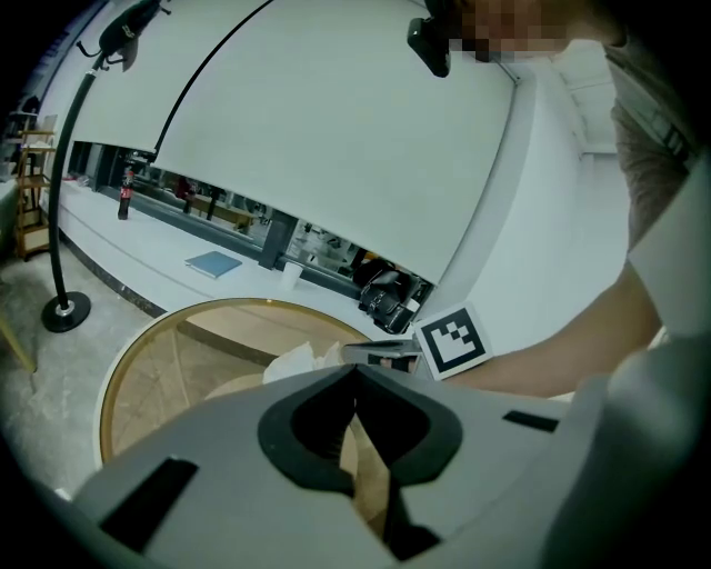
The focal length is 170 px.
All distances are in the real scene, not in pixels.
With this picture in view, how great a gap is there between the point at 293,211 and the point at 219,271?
1.282 ft

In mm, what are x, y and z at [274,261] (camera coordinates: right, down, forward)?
(-396, -114, 785)

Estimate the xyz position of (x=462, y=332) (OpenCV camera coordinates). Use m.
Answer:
(0.111, 0.050, 0.151)

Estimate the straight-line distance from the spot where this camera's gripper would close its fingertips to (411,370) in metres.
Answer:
0.103

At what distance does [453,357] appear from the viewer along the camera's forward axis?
14.8cm

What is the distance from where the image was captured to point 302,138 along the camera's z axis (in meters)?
0.558

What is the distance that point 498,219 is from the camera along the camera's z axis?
2.239 feet

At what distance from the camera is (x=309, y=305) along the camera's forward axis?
0.686 metres

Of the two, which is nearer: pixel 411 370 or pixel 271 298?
pixel 411 370

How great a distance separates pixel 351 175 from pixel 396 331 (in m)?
0.739

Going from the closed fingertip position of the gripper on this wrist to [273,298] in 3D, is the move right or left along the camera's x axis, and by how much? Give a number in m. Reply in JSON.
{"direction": "left", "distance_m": 0.315}

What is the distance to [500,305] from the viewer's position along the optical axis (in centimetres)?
82.6

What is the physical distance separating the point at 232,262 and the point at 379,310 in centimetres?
71.1

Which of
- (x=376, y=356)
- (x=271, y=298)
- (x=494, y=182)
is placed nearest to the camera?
(x=376, y=356)

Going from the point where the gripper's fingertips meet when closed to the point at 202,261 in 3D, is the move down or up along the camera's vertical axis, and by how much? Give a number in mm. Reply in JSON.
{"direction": "up", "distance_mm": 145}

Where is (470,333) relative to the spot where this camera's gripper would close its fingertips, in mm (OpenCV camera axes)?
(110, -3, 37)

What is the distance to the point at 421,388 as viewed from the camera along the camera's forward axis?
0.233 feet

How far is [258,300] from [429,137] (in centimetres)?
102.1

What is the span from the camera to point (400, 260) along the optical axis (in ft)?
2.728

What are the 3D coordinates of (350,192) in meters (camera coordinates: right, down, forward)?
(-0.017, -0.400, 0.677)

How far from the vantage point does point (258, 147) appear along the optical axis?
536 millimetres

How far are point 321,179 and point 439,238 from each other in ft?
2.147

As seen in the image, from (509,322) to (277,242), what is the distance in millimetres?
1537

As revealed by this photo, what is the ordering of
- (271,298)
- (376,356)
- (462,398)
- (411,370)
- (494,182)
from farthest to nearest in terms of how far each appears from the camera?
(494,182)
(271,298)
(376,356)
(411,370)
(462,398)

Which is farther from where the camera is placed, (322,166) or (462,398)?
(322,166)

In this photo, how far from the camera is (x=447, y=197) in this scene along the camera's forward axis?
2.468 ft

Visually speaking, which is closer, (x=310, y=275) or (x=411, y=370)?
(x=411, y=370)
